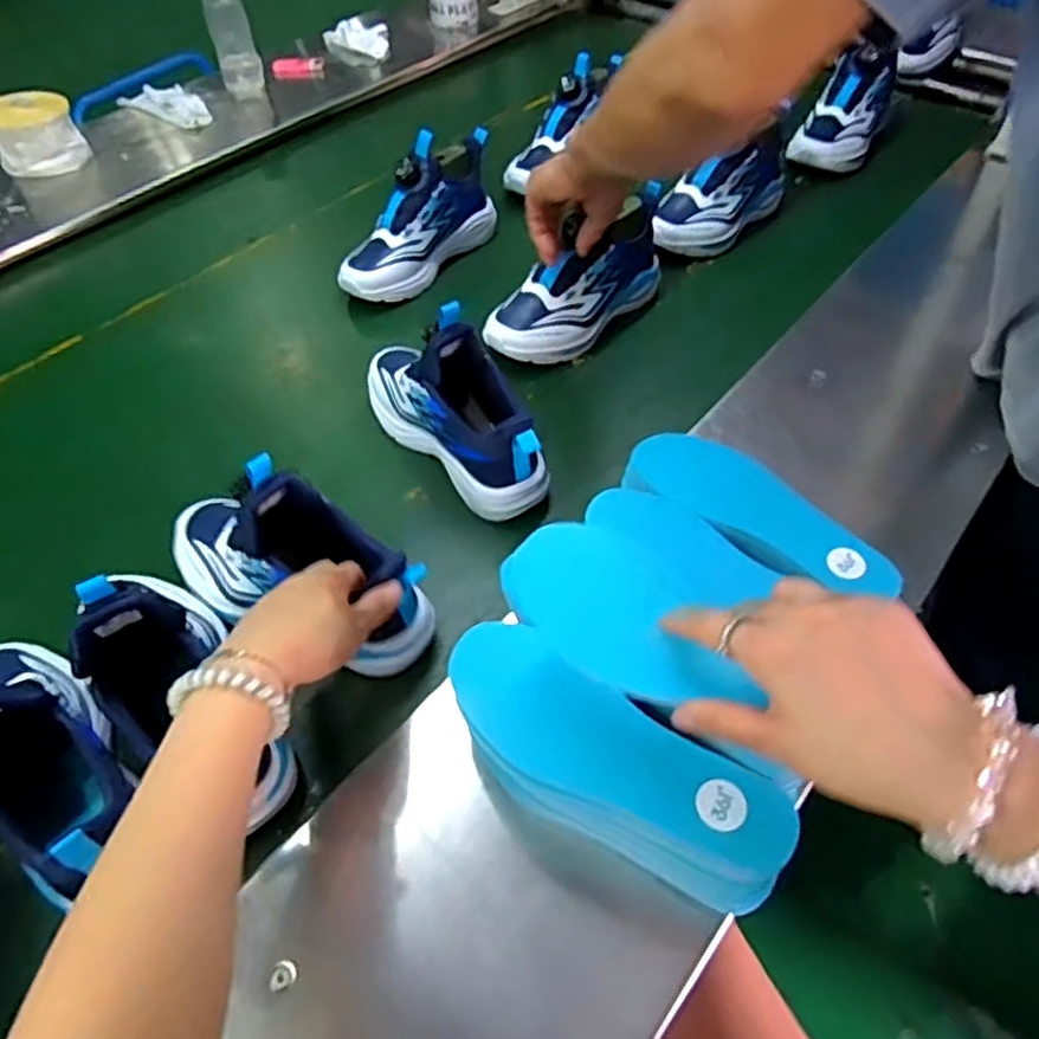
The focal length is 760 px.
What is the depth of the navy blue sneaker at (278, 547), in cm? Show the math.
Edge pixels: (199, 500), (416, 662)
Real size across the view ≈ 19.8 cm
Size in pixels = √((416 - 199)² + (662 - 500)²) = 271 px
Distance from the camera = focal length × real size / size in pixels = 760 × 19.8 / 271 = 55.5 cm
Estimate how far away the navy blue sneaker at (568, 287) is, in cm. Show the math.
Edge pixels: (482, 338), (659, 195)
Real size across the view ≈ 23.9 cm
Size in pixels = √((659 - 482)² + (338 - 195)²) = 228 px
Distance from the camera = focal length × real size / size in pixels = 760 × 23.9 / 228 = 79.7 cm
